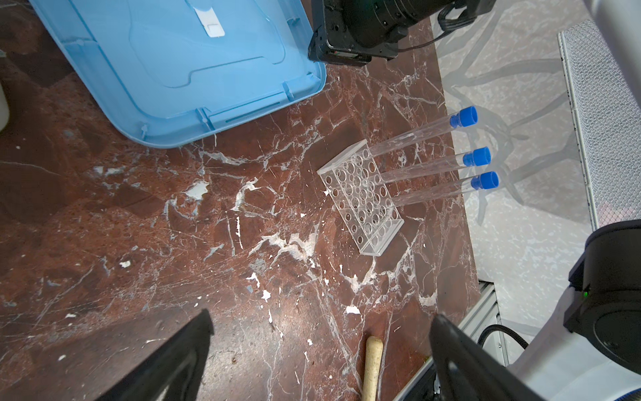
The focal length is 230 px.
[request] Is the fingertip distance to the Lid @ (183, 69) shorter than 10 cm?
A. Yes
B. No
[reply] B.
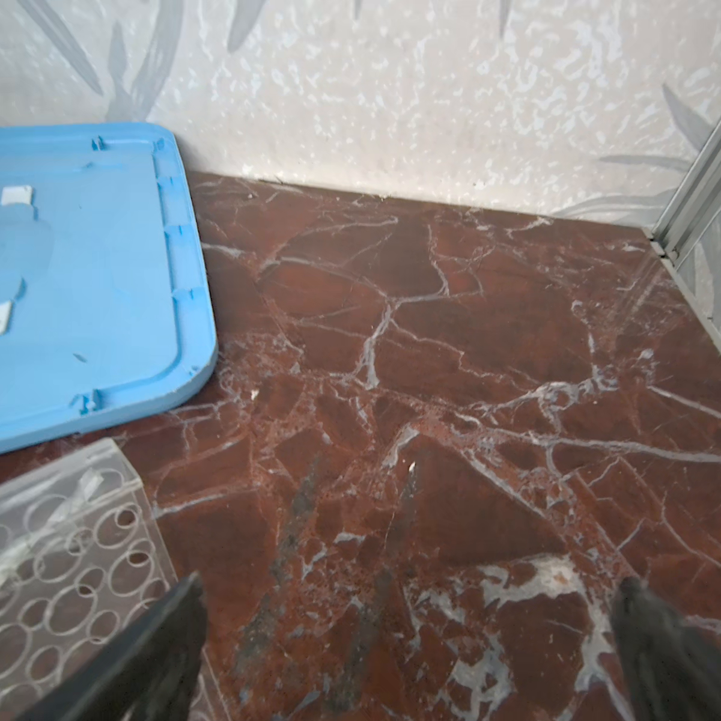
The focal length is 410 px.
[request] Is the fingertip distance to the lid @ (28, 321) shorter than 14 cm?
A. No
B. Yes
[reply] A.
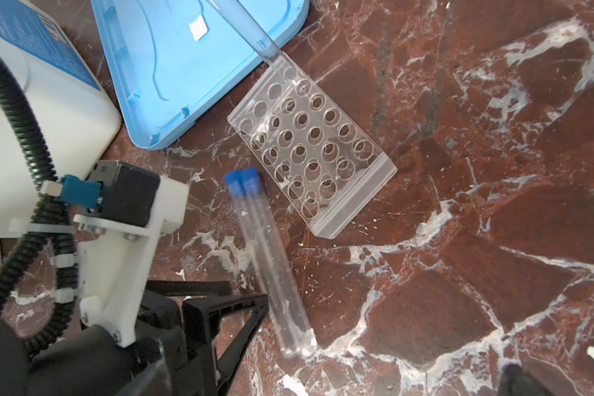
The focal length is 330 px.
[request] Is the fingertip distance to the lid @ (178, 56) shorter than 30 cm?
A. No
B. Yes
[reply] A.
